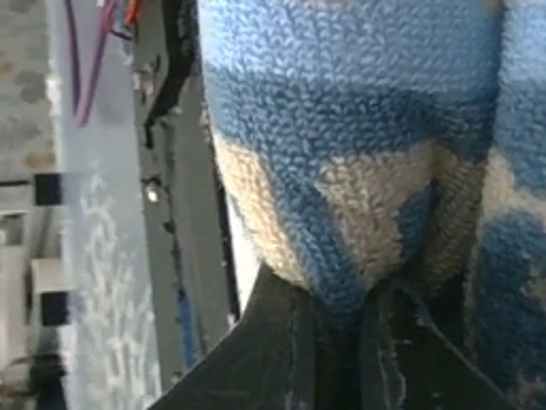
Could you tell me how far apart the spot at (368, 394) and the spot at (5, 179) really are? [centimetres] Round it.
Approximately 216 centimetres

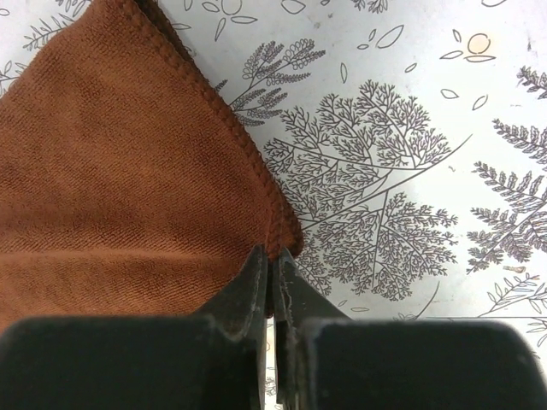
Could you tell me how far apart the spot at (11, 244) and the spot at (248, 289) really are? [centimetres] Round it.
Approximately 16 centimetres

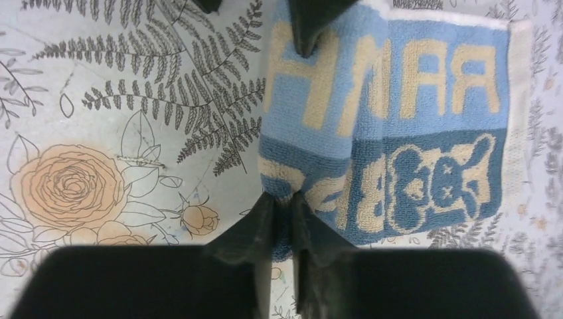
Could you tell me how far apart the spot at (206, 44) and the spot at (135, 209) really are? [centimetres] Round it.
Approximately 8 centimetres

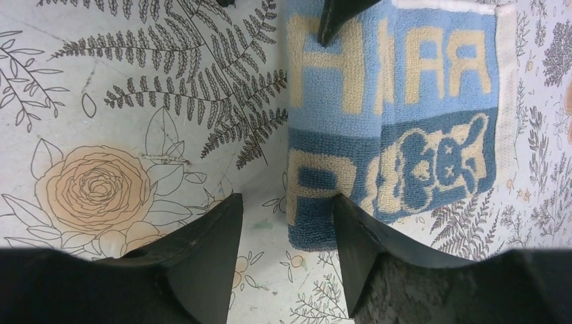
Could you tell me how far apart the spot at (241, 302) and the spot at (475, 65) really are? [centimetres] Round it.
Approximately 21 centimetres

